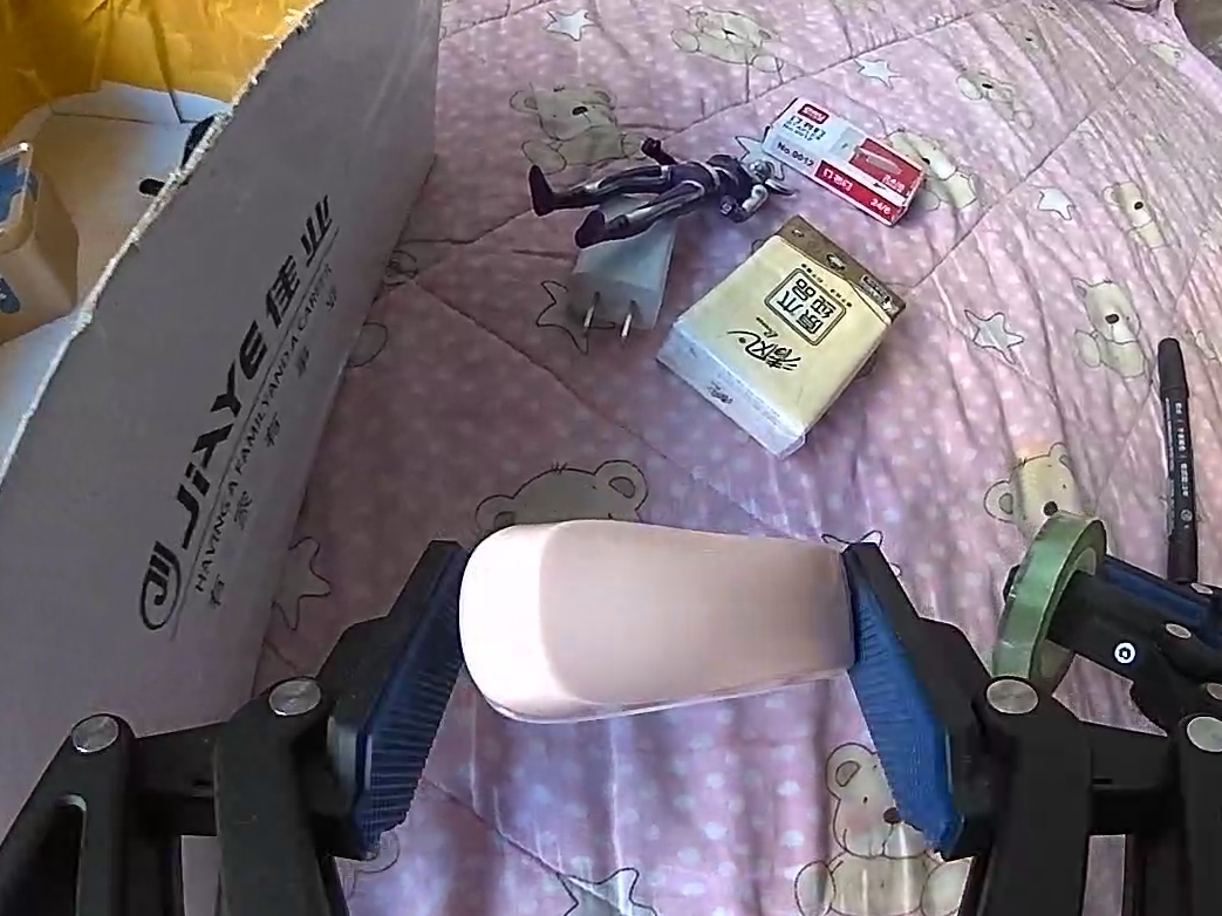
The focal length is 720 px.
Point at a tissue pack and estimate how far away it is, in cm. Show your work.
Pixel: (783, 336)
Endpoints: (720, 281), (849, 384)
Size in the image = sqrt((849 - 720)**2 + (384 - 281)**2) = 165 px
True size ~ 5.3 cm
Distance = focal length * true size / size in the image = 720 * 5.3 / 165 = 23.1 cm
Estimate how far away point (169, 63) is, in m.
0.231
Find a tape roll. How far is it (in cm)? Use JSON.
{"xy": [1046, 594], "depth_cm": 13.1}
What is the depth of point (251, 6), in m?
0.210
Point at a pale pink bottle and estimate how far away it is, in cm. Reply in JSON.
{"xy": [630, 664], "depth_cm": 7.7}
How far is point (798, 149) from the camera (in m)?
0.300
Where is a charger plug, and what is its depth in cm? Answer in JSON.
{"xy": [619, 284], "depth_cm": 23.5}
